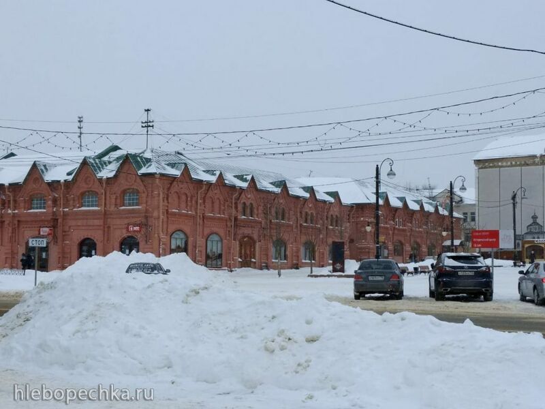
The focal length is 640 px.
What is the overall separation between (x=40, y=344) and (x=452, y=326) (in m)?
6.39

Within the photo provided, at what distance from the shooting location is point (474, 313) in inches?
717

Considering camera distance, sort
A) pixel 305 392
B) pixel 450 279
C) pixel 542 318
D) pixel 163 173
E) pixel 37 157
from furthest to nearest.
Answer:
pixel 37 157 > pixel 163 173 > pixel 450 279 > pixel 542 318 > pixel 305 392

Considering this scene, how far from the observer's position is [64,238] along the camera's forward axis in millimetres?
53062

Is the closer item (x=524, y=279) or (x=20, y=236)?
(x=524, y=279)

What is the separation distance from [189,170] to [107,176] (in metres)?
6.61

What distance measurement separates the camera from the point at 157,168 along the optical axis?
1978 inches

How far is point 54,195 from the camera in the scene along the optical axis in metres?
54.1

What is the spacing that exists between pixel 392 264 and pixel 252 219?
34.8 m

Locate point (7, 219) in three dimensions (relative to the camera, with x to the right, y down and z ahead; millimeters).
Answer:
(-22950, 1267, 55562)

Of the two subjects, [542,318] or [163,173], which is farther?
[163,173]

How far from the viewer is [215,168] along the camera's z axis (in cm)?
6253

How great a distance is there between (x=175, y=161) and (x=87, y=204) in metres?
8.56

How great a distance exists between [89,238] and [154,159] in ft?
27.4

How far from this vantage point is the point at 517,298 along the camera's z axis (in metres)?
25.1

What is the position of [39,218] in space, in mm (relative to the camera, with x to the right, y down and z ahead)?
(-19716, 1180, 54281)

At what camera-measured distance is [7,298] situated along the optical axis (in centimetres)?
2614

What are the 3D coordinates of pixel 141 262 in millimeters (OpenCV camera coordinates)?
(-5186, 2304, 25406)

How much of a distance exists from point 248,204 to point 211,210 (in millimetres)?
5342

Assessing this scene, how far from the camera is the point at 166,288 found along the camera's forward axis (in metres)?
12.2

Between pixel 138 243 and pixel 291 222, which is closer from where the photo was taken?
pixel 138 243

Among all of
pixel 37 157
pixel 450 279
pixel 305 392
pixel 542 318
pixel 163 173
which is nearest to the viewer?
pixel 305 392

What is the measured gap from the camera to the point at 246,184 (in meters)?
58.9
